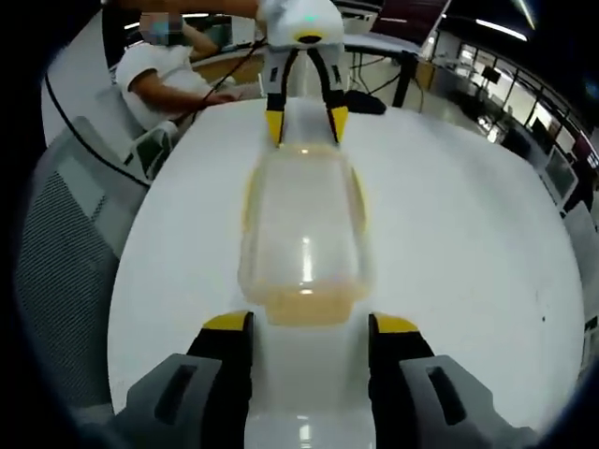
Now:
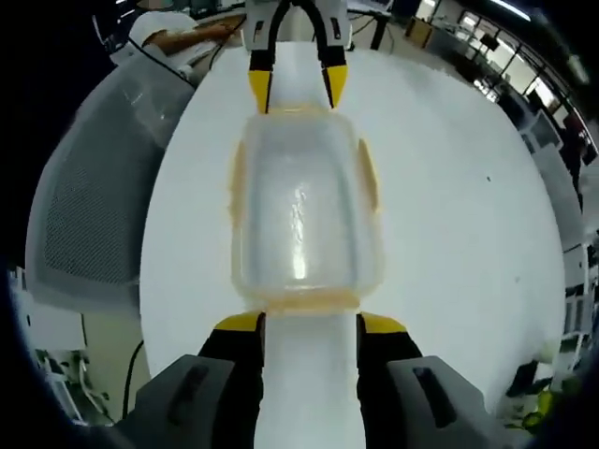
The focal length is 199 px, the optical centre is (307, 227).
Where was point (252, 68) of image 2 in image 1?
moved
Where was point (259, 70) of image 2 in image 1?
moved
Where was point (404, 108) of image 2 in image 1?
[474, 244]
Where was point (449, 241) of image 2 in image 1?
out of view
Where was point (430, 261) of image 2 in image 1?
out of view
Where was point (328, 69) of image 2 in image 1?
moved
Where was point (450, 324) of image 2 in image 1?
out of view
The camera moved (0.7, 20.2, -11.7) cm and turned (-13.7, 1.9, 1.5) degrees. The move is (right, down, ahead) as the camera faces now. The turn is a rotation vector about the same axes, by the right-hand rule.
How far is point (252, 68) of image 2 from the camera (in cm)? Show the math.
Match in image 1: it moved, so can't triangulate
Depth ≈ 13.7 cm
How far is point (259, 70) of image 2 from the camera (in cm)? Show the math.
Match in image 1: it moved, so can't triangulate
Depth ≈ 13.9 cm
